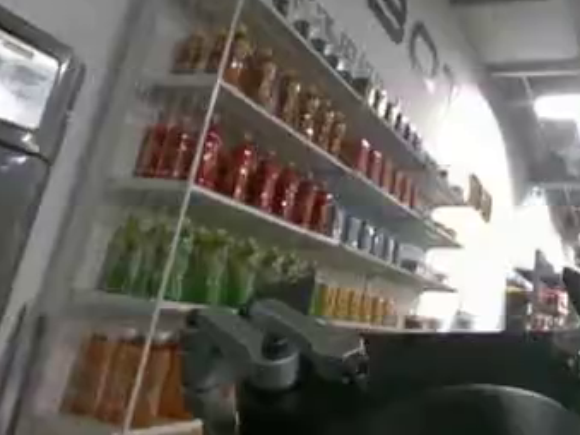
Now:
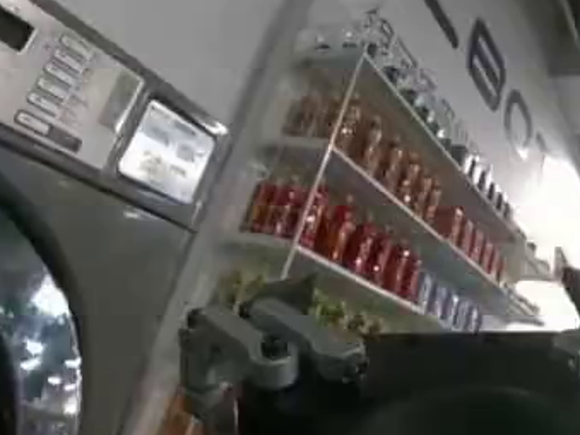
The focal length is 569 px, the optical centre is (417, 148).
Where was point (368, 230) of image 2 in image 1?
[271, 167]
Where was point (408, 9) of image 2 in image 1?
out of view
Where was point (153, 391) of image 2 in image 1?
[56, 348]
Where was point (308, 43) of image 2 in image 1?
out of view
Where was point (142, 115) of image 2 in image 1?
out of view
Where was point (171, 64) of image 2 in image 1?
[31, 5]
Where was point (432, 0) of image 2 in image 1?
out of view
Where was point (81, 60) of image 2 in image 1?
out of view
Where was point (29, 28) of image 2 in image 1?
out of view
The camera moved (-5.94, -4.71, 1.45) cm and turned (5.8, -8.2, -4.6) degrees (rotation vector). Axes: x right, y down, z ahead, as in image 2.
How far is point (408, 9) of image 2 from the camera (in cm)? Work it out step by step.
Same point in image 1: out of view, so can't triangulate
Depth by eye ≈ 281.0 cm
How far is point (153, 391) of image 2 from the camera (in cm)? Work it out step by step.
Same point in image 1: (56, 348)
Lens distortion: small
Corrected for the turn = (56, 348) rotated by (-5.8, 8.2, 4.6) degrees = (135, 371)
Parallax in y = 371 - 391 = -20 px
Pixels from centre = 371 - 148 = 223 px
Depth = (focal length × move down - pixels from centre × move ahead) / parallax = (569 × (-4.71) - 223 × 1.45) / (-20) = (-2679.99 - 323.35) / (-20) = -3003.34 / (-20) = 150.2 cm
